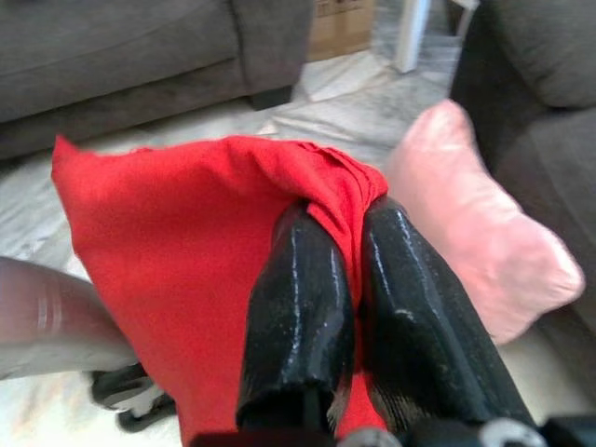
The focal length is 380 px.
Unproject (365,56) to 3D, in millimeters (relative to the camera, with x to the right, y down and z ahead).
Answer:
(221, -529, 1216)

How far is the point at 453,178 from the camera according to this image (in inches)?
24.30

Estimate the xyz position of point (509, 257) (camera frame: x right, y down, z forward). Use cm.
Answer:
(30.2, 5.3, 53.4)

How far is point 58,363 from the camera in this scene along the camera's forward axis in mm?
323

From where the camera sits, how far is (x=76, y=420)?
0.738 m

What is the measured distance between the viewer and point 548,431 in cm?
5.7

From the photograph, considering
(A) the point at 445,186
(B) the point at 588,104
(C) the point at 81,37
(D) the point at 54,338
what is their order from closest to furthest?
(D) the point at 54,338
(B) the point at 588,104
(A) the point at 445,186
(C) the point at 81,37

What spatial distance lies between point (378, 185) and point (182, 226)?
0.066 m

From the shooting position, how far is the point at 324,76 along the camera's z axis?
118.1 centimetres

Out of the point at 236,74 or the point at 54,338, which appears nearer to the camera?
the point at 54,338

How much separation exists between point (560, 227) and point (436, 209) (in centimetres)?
17.4

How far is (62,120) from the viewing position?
3.122 ft

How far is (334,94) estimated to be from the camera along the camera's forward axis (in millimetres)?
1134

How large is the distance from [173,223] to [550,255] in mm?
544

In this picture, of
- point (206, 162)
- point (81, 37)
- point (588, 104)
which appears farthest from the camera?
point (81, 37)

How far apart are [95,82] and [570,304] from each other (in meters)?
1.027

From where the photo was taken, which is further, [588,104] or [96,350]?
[588,104]

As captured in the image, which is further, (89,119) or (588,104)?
(89,119)

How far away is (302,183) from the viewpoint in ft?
0.241

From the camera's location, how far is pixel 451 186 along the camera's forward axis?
2.015 feet

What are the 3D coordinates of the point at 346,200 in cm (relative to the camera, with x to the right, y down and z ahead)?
(0.9, -0.4, 7.2)

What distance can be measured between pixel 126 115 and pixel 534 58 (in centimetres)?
90.7

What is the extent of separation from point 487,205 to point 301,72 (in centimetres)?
65.3
